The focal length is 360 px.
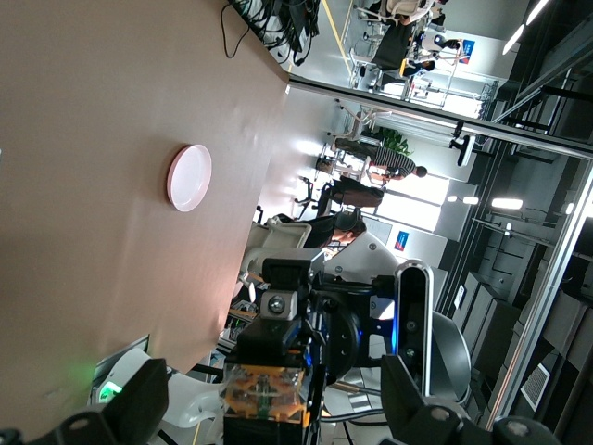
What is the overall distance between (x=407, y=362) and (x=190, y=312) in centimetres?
109.4

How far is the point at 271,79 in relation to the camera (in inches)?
52.10

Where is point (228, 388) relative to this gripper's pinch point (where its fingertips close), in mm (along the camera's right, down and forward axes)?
(-23, 14, 3)

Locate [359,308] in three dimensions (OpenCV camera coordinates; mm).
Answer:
(52, 70, 307)

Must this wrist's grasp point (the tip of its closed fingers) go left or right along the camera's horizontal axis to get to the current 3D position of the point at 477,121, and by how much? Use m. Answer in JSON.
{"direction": "right", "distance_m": 0.659}

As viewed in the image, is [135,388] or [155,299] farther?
[155,299]

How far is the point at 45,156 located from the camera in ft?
1.87

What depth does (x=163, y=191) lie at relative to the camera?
897mm

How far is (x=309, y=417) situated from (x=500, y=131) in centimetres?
139.1

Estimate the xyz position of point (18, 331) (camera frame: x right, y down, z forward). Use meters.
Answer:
(-0.487, 0.181, 0.616)

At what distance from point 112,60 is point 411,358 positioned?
2.224ft

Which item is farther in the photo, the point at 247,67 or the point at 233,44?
the point at 247,67

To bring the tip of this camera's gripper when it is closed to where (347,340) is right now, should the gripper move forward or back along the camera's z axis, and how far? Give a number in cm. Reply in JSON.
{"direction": "forward", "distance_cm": 12.3}

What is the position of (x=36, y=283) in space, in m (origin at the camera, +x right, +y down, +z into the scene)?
(-0.460, 0.099, 0.622)

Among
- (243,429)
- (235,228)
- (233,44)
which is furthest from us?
(235,228)

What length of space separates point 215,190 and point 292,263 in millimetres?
1009

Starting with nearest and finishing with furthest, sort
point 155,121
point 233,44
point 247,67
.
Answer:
point 155,121
point 233,44
point 247,67

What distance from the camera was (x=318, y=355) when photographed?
232 millimetres

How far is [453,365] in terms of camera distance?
1.237 ft

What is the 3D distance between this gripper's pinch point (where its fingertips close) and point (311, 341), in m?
0.05

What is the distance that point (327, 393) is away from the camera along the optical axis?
347 mm

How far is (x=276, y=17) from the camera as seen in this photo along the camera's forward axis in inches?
46.10

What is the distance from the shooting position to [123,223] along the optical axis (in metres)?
0.79

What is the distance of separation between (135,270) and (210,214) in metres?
0.35

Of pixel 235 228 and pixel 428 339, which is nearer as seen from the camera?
pixel 428 339

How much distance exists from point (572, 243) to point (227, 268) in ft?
4.19

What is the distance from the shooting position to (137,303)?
0.94m
